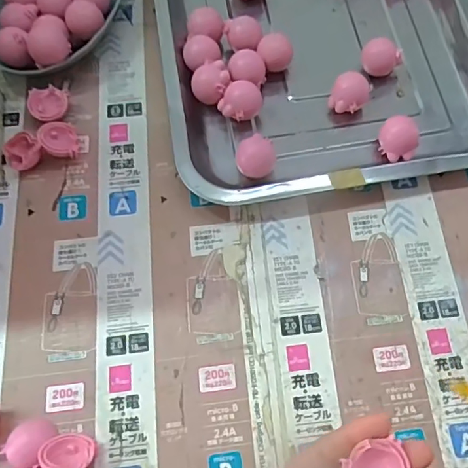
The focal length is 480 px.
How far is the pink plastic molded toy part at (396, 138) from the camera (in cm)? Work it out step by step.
Opposite edges: (397, 114), (397, 161)
True size ~ 3.6 cm
Apparent size = 161 - 114 = 47 px
Depth = focal length * true size / apparent size = 480 * 3.6 / 47 = 36.8 cm
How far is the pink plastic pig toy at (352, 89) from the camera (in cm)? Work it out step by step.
Opposite edges: (330, 92), (370, 92)
True size ~ 3.2 cm
Apparent size = 370 - 330 = 40 px
Depth = focal length * true size / apparent size = 480 * 3.2 / 40 = 38.4 cm
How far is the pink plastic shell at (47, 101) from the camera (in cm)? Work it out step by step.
Opposite edges: (26, 103), (69, 103)
True size ~ 3.4 cm
Apparent size = 69 - 26 = 43 px
Depth = focal length * true size / apparent size = 480 * 3.4 / 43 = 38.0 cm
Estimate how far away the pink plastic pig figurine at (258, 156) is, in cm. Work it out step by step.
Opposite edges: (255, 133), (255, 179)
True size ~ 3.5 cm
Apparent size = 179 - 133 = 46 px
Depth = focal length * true size / apparent size = 480 * 3.5 / 46 = 36.5 cm
